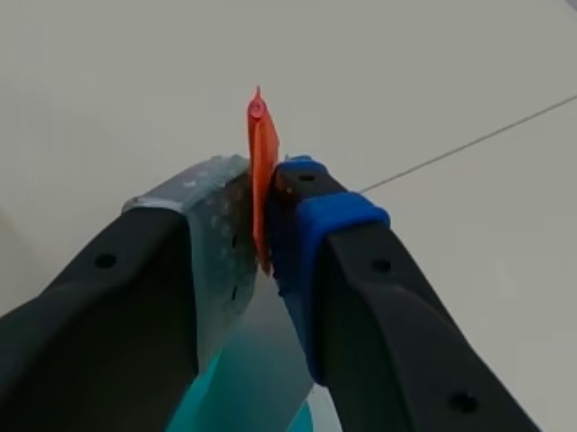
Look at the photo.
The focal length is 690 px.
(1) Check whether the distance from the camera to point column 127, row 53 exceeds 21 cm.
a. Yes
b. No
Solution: a
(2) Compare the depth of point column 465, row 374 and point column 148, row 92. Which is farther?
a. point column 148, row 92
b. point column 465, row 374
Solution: a
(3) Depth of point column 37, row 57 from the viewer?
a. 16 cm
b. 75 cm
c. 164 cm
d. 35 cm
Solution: d
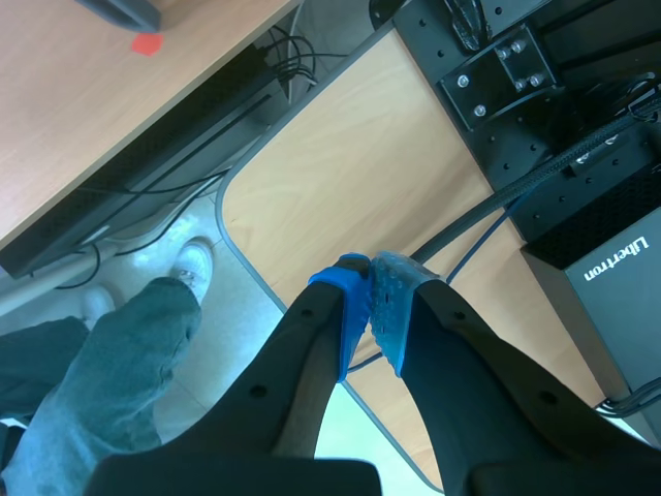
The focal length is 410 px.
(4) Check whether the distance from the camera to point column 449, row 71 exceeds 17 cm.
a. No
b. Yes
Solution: b
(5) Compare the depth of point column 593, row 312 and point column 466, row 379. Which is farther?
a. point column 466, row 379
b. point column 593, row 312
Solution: b
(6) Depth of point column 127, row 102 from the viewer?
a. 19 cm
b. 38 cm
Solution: b
